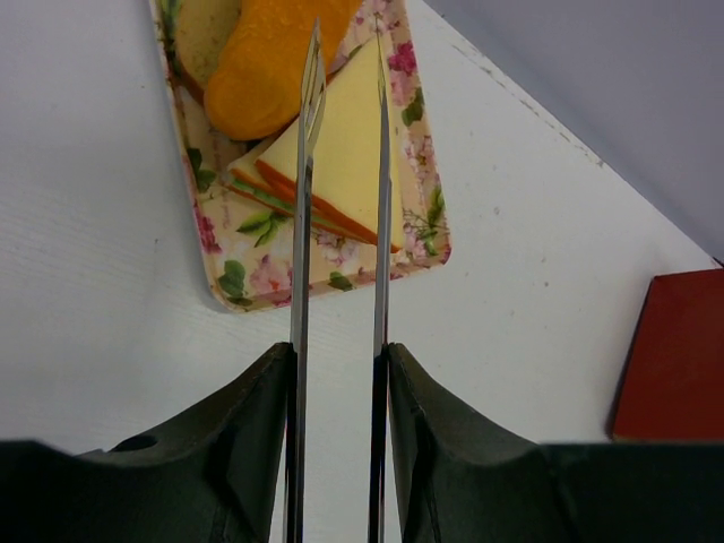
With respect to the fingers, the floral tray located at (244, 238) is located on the left.
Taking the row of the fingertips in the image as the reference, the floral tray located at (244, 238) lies above it.
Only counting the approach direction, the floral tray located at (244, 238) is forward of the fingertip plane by 13.4 cm.
